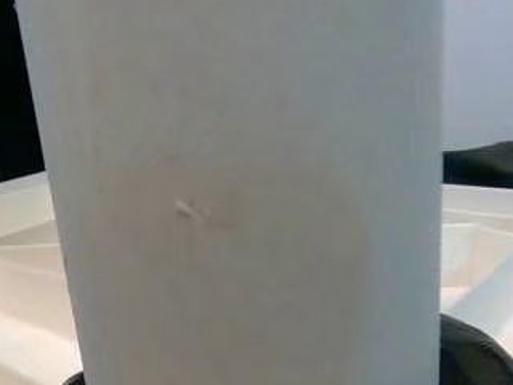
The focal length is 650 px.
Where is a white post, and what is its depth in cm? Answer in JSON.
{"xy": [233, 64], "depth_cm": 5.3}
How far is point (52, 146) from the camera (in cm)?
6.0
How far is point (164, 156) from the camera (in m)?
0.06
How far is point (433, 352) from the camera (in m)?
0.06
